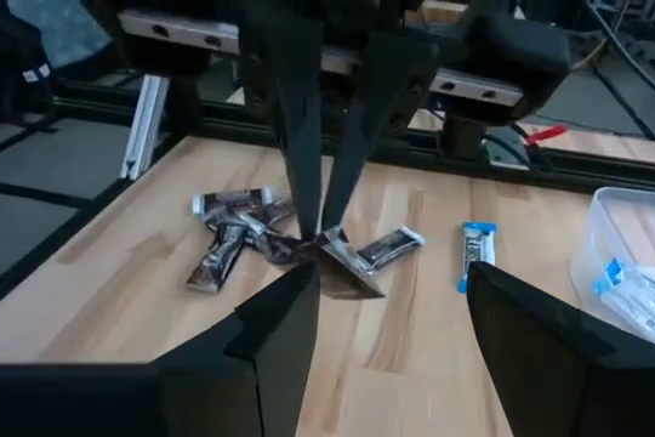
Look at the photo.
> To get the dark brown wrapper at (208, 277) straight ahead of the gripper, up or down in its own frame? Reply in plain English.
For pointing at the dark brown wrapper at (208, 277), the required vertical shift in the gripper's own frame is down.
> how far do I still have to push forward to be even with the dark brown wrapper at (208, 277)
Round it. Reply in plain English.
The along-axis distance from the fingertips to the dark brown wrapper at (208, 277) works out to 7 in.
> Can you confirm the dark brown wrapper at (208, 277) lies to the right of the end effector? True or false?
false
